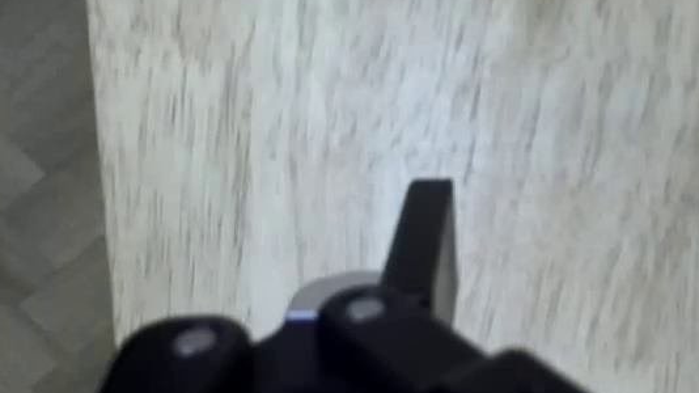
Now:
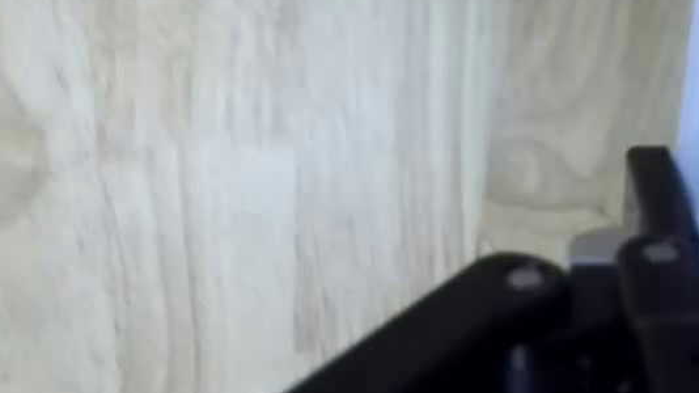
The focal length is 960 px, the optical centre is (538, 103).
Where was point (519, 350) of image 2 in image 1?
on the gripper
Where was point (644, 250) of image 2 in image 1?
on the gripper
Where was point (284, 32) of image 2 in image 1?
[667, 255]
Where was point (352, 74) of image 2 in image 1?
out of view
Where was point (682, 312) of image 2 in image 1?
on the gripper
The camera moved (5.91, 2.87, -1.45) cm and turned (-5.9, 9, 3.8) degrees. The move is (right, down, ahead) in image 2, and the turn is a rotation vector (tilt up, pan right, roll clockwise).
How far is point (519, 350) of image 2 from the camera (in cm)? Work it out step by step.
Same point in image 1: it moves with the camera, so can't triangulate
Estimated depth ≈ 11.2 cm
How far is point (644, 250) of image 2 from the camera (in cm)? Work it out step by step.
Same point in image 1: it moves with the camera, so can't triangulate
Estimated depth ≈ 12.8 cm
